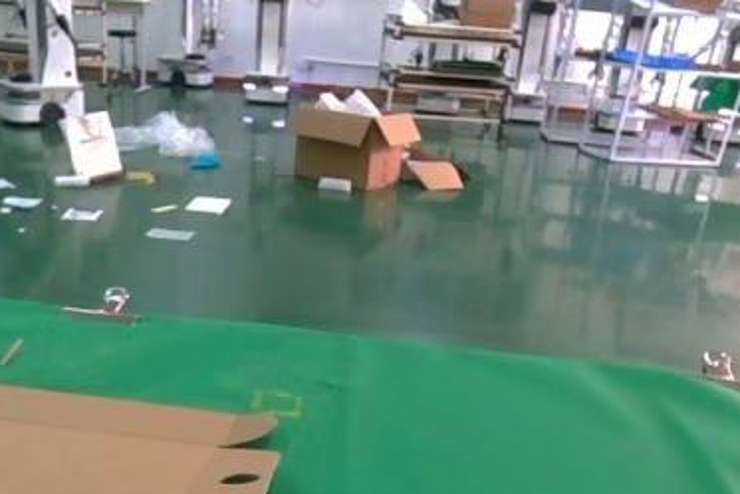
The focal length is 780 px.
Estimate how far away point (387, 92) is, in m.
5.874
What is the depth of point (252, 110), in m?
5.930
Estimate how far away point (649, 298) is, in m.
3.125
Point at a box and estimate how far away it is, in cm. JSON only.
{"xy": [348, 145], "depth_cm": 418.1}
